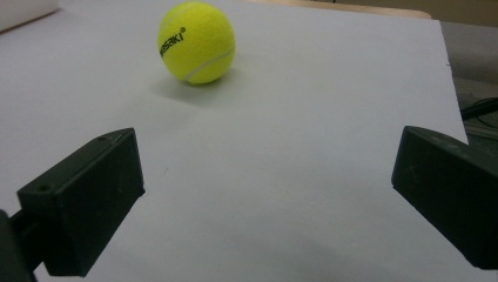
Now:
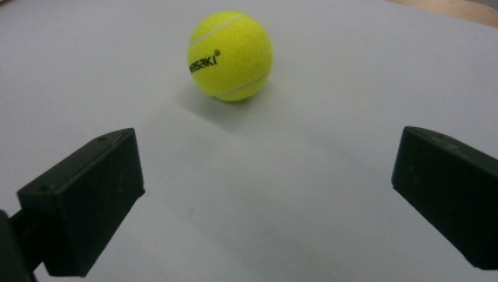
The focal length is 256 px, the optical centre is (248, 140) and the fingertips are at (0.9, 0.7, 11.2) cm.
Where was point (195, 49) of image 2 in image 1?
[164, 32]
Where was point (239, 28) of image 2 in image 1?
[200, 9]
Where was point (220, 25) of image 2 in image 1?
[183, 8]
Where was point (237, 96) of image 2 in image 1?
[206, 75]
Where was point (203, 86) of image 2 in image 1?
[173, 67]
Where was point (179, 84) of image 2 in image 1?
[152, 76]
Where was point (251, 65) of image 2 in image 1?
[215, 39]
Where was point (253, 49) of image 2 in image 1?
[214, 26]
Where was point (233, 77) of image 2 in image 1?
[199, 51]
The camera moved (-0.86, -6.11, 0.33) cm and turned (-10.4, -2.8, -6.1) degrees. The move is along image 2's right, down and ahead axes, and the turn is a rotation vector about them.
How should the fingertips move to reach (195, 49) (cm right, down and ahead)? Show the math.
In image 1: (164, 32)
Lens distortion: small
Corrected for the turn = (164, 32) rotated by (10.4, 2.8, 6.1) degrees = (185, -35)
Shift in y = -35 - 49 = -84 px
Pixels from centre = -35 - 140 = -175 px
Depth = (focal length · move down - pixels from centre · move ahead) / shift = (256 · (-6.11) - (-175) · 0.33) / (-84) = (-1564.16 - (-57.75)) / (-84) = -1506.41 / (-84) = 17.9 cm
Right of the camera = (x - centre x) · depth / focal length = (195 - 248) · 17.9 / 256 = -3.7 cm
Down from the camera = (y - centre y) · depth / focal length = (49 - 140) · 17.9 / 256 = -6.4 cm
Offset = (right, down, depth) - fingertips = (-3.7, -6.4, 17.9) - (0.9, 0.7, 11.2) = (-4.6, -7.1, 6.7) cm
If I closed now, would that point be between the fingertips? no
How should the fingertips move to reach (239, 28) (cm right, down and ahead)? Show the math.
In image 1: (200, 9)
Lens distortion: small
Corrected for the turn = (200, 9) rotated by (10.4, 2.8, 6.1) degrees = (226, -60)
Shift in y = -60 - 28 = -88 px
Pixels from centre = -60 - 140 = -200 px
Depth = (focal length · move down - pixels from centre · move ahead) / shift = (256 · (-6.11) - (-200) · 0.33) / (-88) = (-1564.16 - (-66)) / (-88) = -1498.16 / (-88) = 17.0 cm
Right of the camera = (x - centre x) · depth / focal length = (239 - 248) · 17.0 / 256 = -0.6 cm
Down from the camera = (y - centre y) · depth / focal length = (28 - 140) · 17.0 / 256 = -7.4 cm
Offset = (right, down, depth) - fingertips = (-0.6, -7.4, 17.0) - (0.9, 0.7, 11.2) = (-1.5, -8.1, 5.8) cm
If I closed now, would that point be between the fingertips? no
